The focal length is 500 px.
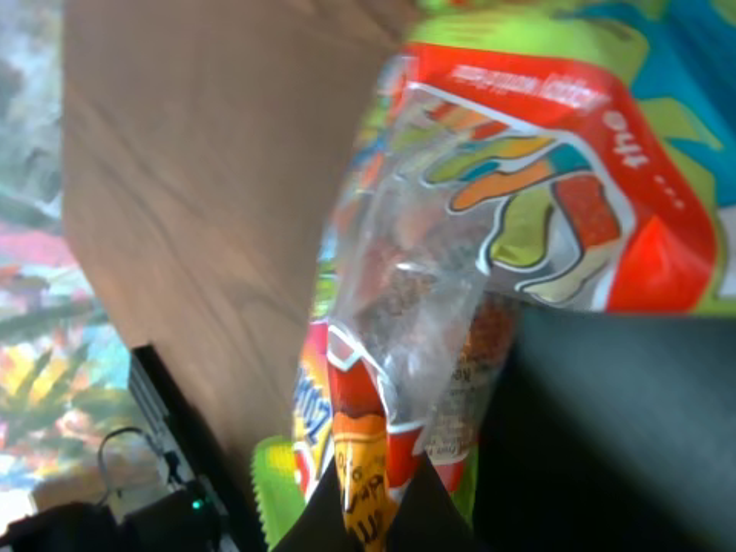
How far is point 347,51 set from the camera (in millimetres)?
269

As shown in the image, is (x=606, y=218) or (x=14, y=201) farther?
(x=14, y=201)

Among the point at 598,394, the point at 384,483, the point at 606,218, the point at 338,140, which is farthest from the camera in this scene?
the point at 338,140

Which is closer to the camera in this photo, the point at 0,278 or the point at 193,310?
the point at 193,310

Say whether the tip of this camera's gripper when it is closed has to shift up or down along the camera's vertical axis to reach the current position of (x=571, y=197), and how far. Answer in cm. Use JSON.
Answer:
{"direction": "up", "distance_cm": 5.1}

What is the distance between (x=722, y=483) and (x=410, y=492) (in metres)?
0.160

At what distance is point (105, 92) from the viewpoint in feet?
1.796

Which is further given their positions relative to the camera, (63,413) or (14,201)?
(63,413)

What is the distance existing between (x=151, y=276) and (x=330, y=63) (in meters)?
0.344

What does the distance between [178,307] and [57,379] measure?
3.442 ft

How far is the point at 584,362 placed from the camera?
19.8 cm

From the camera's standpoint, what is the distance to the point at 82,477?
157.3 centimetres

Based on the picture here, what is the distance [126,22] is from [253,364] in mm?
355

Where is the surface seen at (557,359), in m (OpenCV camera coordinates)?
(0.079, 0.035, 0.207)

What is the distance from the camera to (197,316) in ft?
1.501

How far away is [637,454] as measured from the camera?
0.618 feet

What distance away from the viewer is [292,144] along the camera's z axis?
1.038ft

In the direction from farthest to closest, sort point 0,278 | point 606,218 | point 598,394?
point 0,278
point 598,394
point 606,218

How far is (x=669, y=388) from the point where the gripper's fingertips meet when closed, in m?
0.135

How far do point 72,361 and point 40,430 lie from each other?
0.247 m

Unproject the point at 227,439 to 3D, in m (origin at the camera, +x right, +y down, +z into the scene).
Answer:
(-0.126, 0.148, 0.451)

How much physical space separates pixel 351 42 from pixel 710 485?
254 mm

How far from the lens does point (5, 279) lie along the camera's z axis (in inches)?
41.63

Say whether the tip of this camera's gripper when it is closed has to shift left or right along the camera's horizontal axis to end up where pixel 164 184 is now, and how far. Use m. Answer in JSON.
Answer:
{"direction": "left", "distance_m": 0.191}

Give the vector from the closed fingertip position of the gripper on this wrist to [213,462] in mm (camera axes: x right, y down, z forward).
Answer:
(-144, 139, 368)

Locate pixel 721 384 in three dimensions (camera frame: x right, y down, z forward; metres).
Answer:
(0.119, 0.036, 0.165)

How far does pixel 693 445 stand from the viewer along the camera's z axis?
17.3 centimetres
